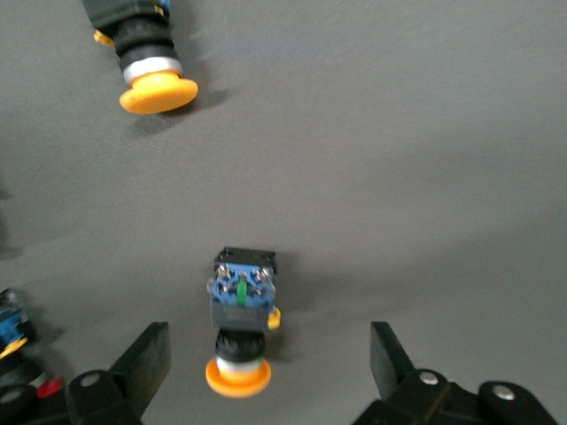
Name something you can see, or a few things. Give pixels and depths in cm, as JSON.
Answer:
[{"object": "orange-capped button", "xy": [239, 328], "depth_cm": 19.0}]

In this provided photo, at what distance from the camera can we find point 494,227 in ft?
0.670

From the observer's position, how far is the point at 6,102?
198 mm

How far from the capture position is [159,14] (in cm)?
16.8

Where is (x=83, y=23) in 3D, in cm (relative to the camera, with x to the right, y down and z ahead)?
(-11.2, -10.6, 18.8)

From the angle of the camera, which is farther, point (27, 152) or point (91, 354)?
point (91, 354)

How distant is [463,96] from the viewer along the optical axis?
0.622 ft

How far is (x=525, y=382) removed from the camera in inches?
8.85

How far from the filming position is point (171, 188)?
0.674 feet

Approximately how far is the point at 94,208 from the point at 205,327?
0.102 m

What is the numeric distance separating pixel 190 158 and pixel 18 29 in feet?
0.383

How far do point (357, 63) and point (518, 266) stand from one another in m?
0.156

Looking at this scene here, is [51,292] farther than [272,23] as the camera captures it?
Yes

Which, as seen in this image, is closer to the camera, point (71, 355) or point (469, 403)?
point (469, 403)

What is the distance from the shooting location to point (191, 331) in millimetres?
224

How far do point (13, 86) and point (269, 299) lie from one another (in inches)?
7.52

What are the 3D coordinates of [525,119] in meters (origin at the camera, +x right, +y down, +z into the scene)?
(0.135, -0.053, 0.191)

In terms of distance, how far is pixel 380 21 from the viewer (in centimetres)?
18.3
